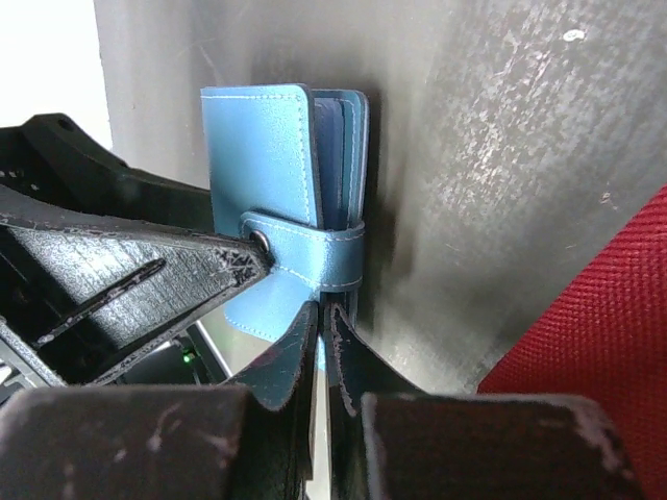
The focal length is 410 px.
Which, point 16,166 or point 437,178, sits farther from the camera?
point 16,166

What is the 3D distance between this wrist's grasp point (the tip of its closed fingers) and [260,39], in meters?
0.116

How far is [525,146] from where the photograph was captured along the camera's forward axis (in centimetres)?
9.7

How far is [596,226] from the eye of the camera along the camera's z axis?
0.089 meters

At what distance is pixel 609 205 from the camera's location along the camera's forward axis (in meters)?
0.086

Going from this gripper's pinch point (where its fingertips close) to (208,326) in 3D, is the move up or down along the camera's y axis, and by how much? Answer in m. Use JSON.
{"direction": "down", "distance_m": 0.040}

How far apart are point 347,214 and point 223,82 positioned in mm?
121

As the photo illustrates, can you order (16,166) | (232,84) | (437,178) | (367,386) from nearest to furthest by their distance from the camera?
(367,386) → (437,178) → (16,166) → (232,84)

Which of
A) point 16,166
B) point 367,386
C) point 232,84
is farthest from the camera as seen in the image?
point 232,84

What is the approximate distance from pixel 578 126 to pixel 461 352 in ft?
0.243

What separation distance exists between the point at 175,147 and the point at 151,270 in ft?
0.583

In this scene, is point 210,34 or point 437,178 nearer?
point 437,178

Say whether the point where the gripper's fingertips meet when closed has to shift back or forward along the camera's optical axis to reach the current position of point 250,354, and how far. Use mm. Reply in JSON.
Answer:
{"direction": "forward", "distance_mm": 130}

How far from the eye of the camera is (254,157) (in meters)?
0.137

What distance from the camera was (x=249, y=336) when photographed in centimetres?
27.1

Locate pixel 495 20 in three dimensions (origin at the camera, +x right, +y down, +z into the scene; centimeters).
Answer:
(3.8, -5.4, 9.4)

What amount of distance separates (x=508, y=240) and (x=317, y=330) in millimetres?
58

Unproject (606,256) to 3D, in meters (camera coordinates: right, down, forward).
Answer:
(0.044, 0.001, 0.065)

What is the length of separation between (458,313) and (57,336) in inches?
5.31

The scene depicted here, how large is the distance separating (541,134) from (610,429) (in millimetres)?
77

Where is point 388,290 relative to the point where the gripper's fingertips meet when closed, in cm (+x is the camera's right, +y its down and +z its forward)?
(2.4, -0.7, 0.1)

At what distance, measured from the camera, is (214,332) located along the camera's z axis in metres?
0.332

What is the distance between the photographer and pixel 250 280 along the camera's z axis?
0.143 m

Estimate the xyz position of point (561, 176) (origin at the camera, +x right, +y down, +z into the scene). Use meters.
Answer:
(0.052, -0.018, 0.092)

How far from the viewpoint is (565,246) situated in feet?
0.313

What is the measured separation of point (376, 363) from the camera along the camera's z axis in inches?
3.59

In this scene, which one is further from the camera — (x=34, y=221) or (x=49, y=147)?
(x=49, y=147)
